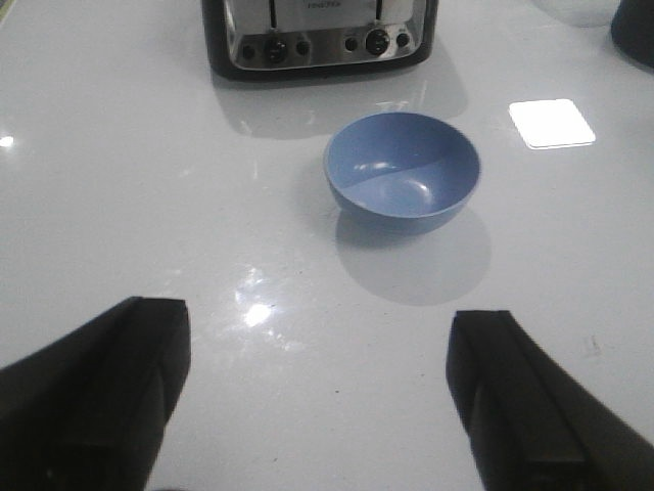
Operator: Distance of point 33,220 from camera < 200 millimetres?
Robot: Nope
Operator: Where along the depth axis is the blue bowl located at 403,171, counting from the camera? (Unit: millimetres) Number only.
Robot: 488
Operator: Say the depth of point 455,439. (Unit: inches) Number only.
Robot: 13.2
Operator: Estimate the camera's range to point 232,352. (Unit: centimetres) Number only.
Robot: 37.7
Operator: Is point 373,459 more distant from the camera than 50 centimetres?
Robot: Nope
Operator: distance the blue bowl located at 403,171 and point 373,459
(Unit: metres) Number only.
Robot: 0.263
